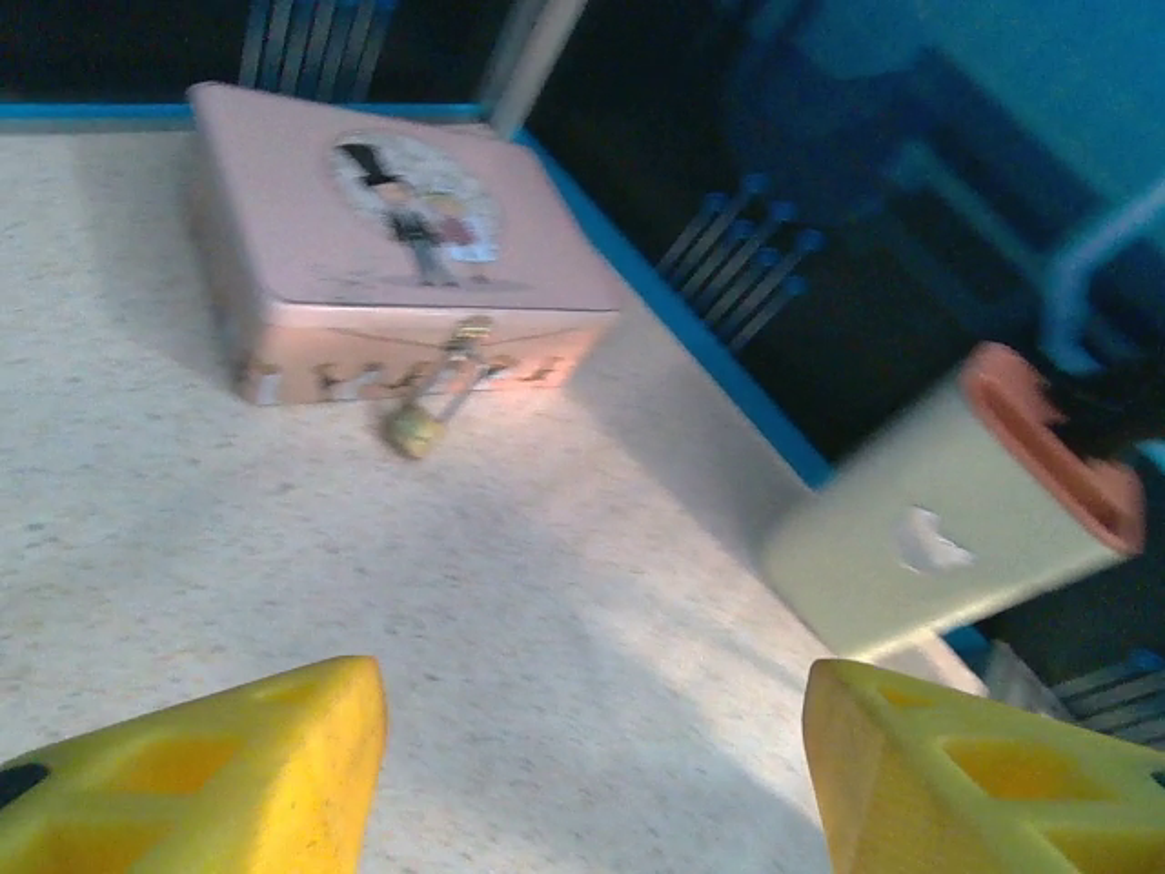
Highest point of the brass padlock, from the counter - 2.5in
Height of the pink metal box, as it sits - 3.4in
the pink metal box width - 9.8in
